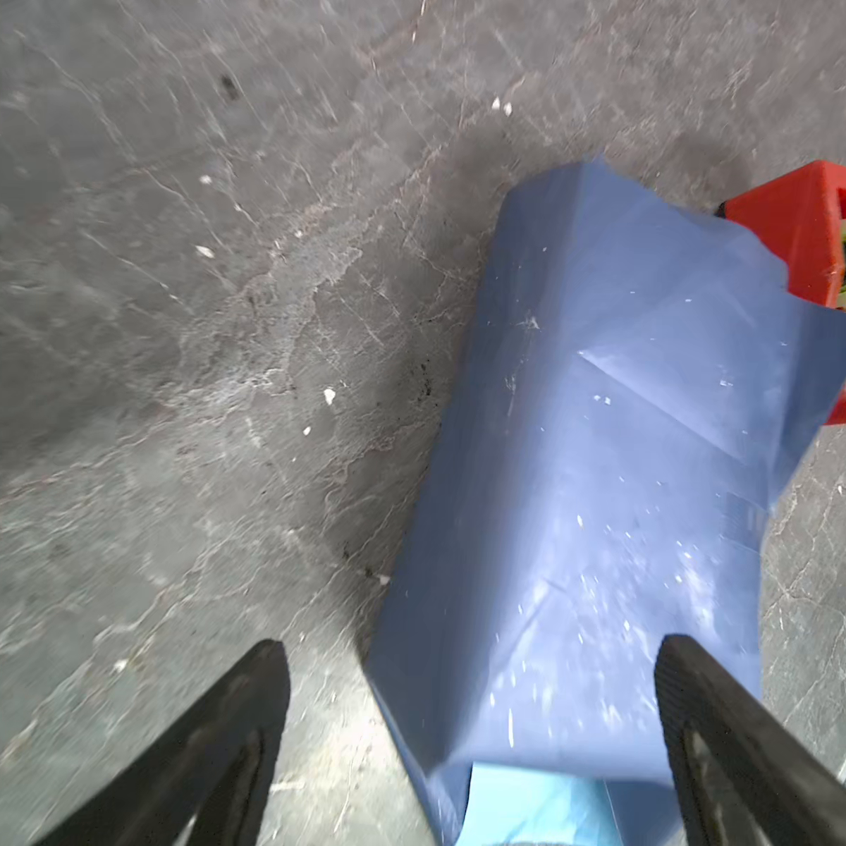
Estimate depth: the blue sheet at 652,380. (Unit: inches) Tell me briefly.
7.1 in from the camera.

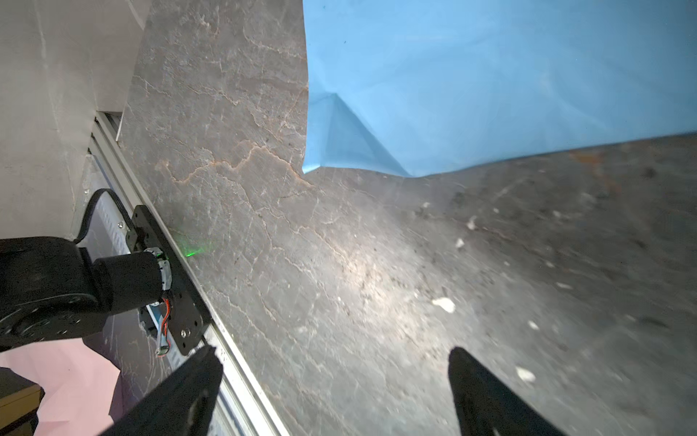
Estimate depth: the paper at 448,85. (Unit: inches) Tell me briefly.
6.0 in from the camera.

